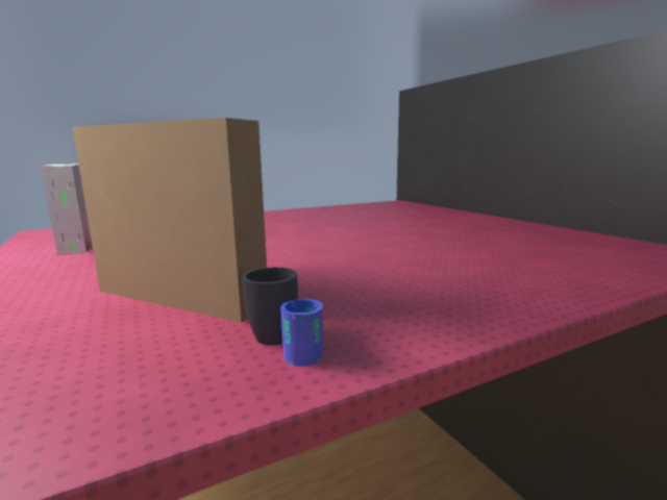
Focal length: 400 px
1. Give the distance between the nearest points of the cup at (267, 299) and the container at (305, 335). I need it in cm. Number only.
0.6
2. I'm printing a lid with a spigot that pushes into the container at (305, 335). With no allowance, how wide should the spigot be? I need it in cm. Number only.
2.7
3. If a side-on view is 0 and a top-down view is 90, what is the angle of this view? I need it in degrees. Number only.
14
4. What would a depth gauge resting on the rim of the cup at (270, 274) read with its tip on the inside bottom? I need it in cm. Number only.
5.3
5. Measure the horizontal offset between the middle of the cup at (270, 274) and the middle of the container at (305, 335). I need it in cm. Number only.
4.6
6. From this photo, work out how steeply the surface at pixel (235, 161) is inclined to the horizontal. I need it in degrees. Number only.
90
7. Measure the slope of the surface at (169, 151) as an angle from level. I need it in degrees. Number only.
90
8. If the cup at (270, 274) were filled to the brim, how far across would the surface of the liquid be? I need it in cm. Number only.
4.2
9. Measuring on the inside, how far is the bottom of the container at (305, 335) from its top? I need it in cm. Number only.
3.9
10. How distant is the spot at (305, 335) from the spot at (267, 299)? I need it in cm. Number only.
4.7
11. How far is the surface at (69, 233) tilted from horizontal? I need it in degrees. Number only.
90
